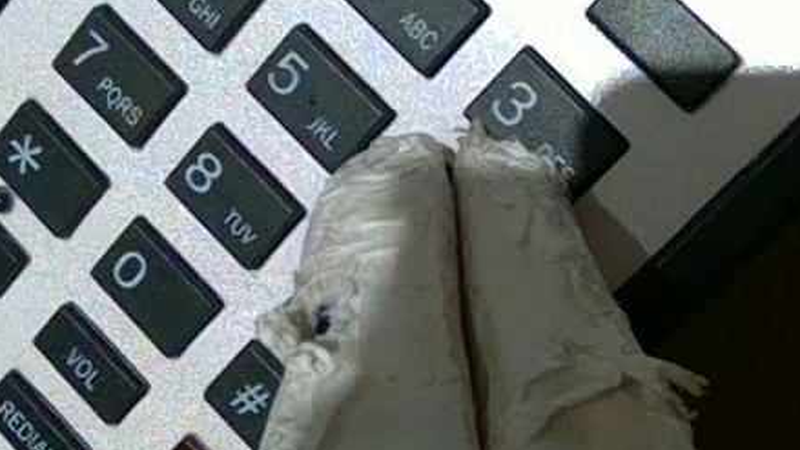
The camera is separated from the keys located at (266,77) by 13.4 cm.
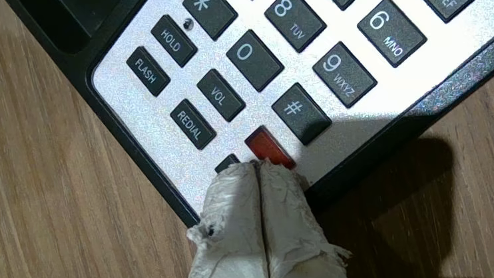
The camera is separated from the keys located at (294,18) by 11.7 cm.
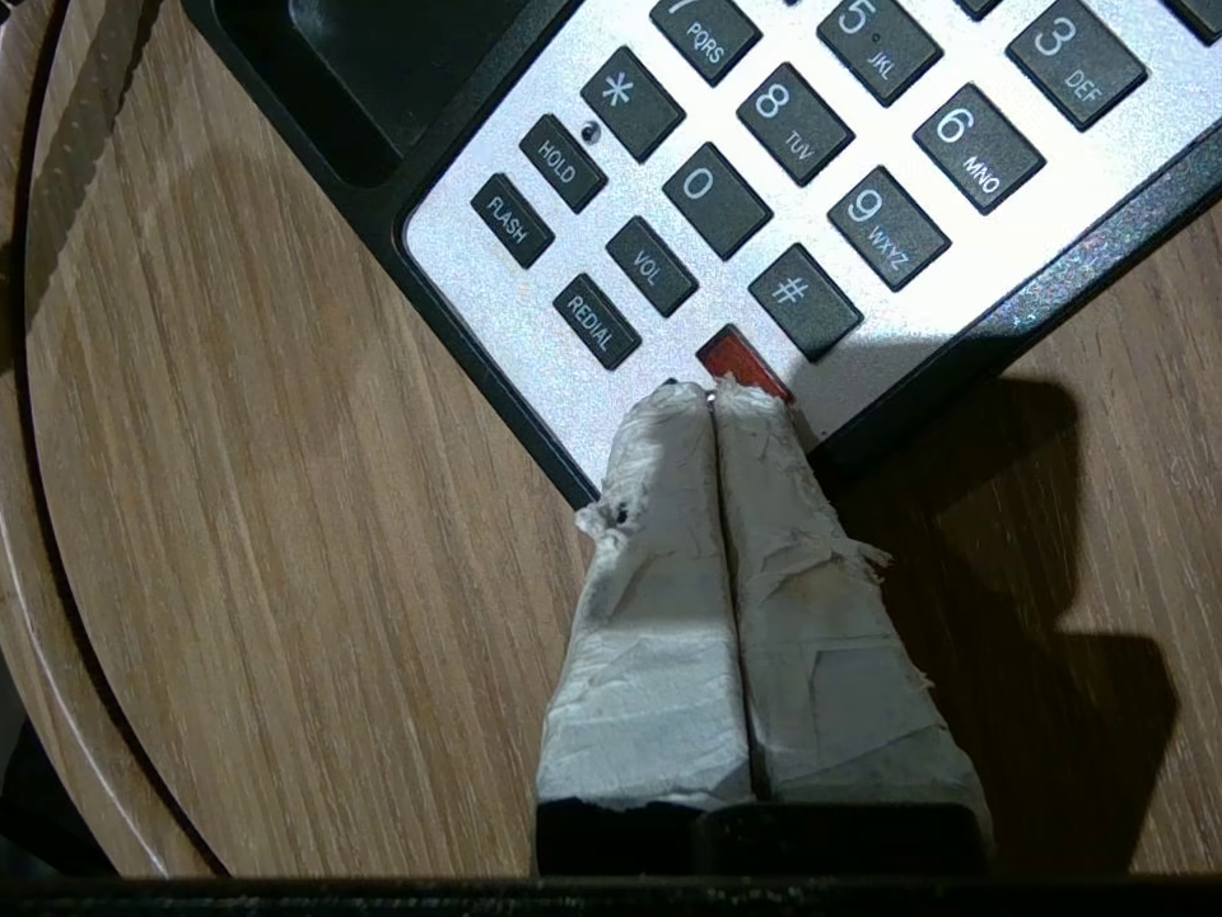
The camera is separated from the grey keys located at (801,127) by 11.8 cm.
